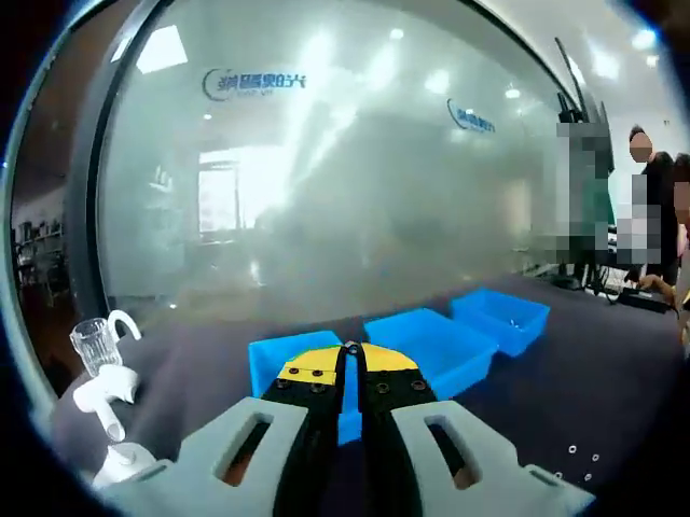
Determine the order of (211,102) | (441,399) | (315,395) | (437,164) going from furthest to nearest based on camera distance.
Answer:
1. (437,164)
2. (211,102)
3. (441,399)
4. (315,395)

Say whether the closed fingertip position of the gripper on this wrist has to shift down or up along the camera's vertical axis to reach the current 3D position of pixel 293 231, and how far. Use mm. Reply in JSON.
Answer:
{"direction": "up", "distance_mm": 85}

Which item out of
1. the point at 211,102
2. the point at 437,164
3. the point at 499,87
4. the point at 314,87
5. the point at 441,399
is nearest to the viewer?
the point at 441,399

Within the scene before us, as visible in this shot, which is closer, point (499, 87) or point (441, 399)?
point (441, 399)

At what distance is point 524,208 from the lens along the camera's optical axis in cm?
71.8

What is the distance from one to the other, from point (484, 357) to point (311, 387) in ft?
0.77

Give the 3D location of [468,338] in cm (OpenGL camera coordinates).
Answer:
(16.0, -12.4, -26.6)

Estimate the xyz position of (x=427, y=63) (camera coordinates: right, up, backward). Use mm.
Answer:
(233, 572, -501)

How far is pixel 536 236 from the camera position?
778mm

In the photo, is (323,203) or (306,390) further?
(323,203)

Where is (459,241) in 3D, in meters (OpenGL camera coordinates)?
(0.302, 0.019, -0.589)

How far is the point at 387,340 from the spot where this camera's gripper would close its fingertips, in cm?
23.8

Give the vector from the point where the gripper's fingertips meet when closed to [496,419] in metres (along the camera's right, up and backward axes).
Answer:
(0.155, -0.129, -0.027)

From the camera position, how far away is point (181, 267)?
0.37 m

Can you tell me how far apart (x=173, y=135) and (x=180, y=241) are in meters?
0.23

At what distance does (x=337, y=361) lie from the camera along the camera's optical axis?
8.9cm

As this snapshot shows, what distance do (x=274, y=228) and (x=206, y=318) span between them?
0.795ft

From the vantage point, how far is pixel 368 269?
1.642 feet

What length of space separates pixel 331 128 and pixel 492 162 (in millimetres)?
547

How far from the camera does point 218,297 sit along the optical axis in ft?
1.31

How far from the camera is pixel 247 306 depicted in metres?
0.42

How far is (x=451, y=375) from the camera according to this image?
0.19 meters

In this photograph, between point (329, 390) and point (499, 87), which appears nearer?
point (329, 390)

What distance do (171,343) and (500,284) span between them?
848 mm

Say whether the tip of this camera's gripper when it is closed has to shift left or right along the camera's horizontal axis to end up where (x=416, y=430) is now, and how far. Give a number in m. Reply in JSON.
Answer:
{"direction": "right", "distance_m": 0.021}

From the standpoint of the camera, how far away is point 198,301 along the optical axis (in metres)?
0.38

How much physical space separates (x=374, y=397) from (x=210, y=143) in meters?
0.48
